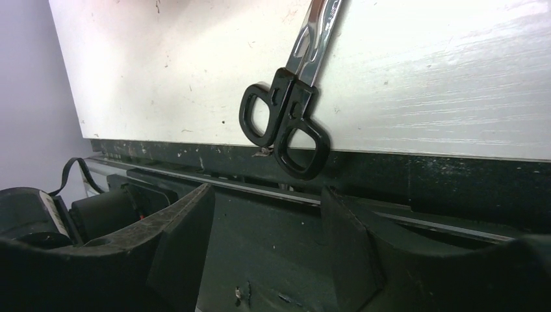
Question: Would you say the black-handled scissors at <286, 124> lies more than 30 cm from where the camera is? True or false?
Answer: false

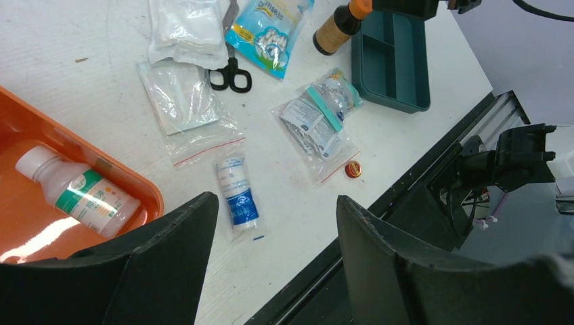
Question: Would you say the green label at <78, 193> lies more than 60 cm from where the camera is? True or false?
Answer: false

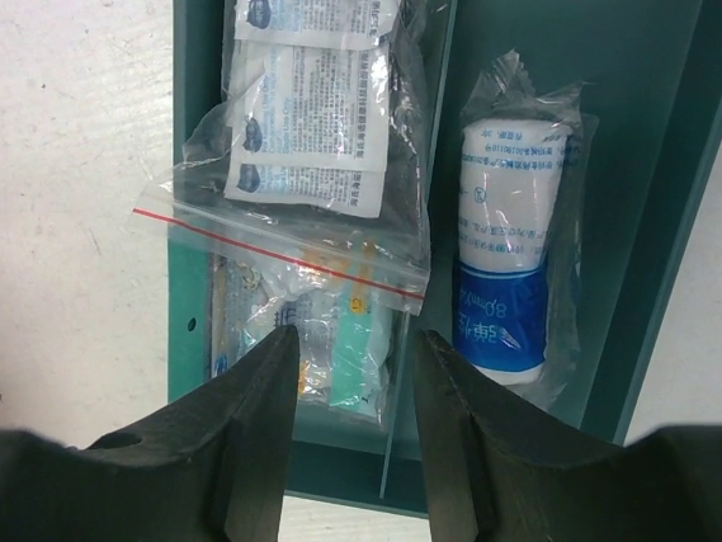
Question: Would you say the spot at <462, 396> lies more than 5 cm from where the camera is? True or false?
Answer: true

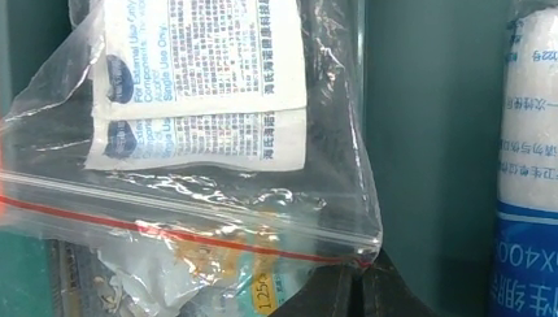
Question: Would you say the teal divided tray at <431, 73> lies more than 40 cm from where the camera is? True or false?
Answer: false

